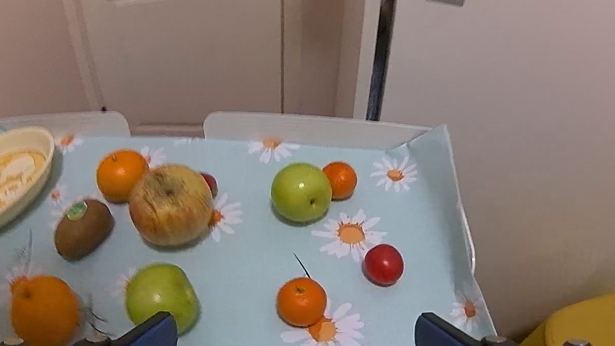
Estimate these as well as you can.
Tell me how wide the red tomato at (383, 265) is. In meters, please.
about 0.033 metres
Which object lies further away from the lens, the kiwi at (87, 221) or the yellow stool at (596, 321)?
the yellow stool
